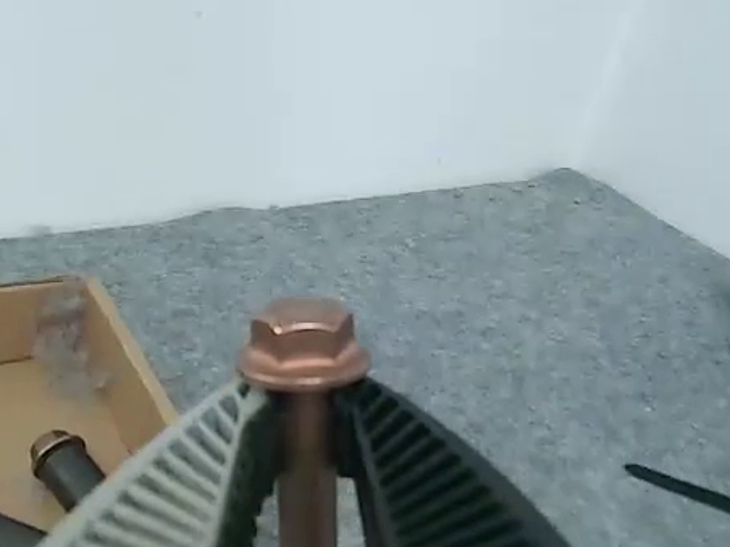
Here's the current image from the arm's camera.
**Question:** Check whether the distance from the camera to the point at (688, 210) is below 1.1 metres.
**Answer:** yes

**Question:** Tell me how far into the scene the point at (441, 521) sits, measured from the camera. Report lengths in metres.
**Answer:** 0.089 metres

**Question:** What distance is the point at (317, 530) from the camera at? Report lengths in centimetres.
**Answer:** 11.9 centimetres

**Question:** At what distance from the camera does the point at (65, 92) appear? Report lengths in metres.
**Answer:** 0.385 metres

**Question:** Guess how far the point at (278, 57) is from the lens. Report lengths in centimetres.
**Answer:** 44.5 centimetres

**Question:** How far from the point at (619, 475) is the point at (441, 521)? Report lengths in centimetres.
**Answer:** 27.5 centimetres

